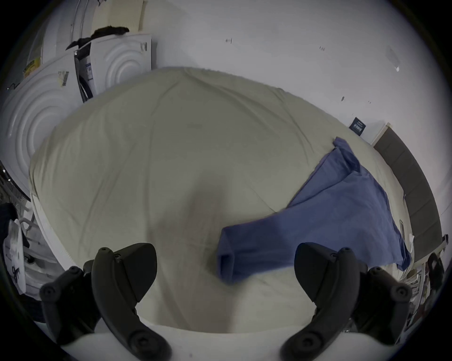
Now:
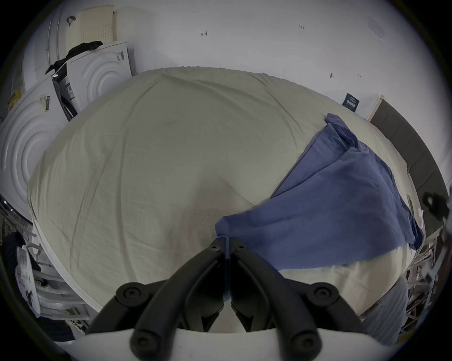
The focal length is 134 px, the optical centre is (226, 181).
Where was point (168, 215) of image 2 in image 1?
[190, 215]
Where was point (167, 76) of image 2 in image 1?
[188, 76]
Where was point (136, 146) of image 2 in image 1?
[158, 140]
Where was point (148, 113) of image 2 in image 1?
[170, 110]
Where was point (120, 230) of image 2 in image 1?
[136, 224]
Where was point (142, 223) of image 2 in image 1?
[162, 220]
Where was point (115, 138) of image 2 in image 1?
[134, 127]
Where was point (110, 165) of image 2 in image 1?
[128, 154]
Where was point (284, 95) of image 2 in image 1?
[298, 114]
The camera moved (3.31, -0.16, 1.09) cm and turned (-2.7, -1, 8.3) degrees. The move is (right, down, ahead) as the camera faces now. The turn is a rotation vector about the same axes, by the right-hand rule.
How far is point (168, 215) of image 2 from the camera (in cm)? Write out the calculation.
Same point in image 1: (190, 215)
Lens distortion: too large to triangulate
Depth ≈ 14.3 cm
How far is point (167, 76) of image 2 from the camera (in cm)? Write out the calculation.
Same point in image 1: (188, 76)
Lens distortion: too large to triangulate
Depth ≈ 47.1 cm
